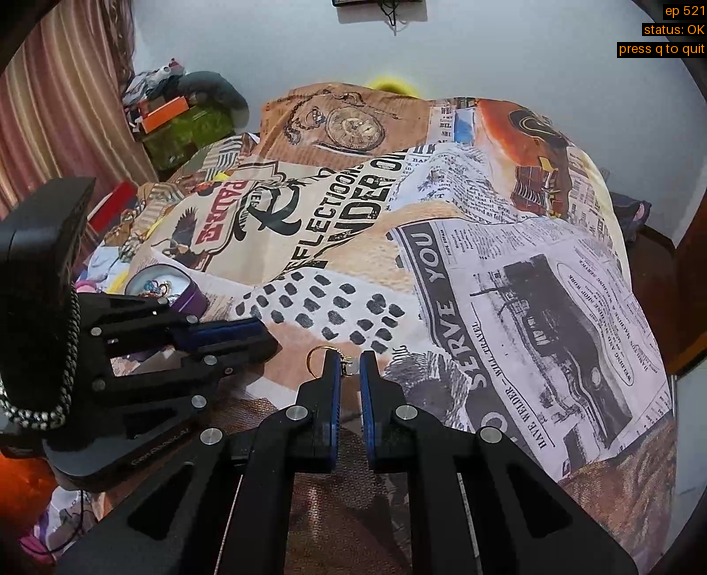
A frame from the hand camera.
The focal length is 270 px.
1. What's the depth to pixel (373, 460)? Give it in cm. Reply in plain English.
I'd say 7 cm.
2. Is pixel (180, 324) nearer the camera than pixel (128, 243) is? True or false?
true
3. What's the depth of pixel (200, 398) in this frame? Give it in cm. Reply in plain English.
10 cm from the camera.
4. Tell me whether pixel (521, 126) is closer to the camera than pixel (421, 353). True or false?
false
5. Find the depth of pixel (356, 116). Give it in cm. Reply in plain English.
52 cm from the camera.
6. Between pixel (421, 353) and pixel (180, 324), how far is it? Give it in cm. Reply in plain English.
Approximately 15 cm.
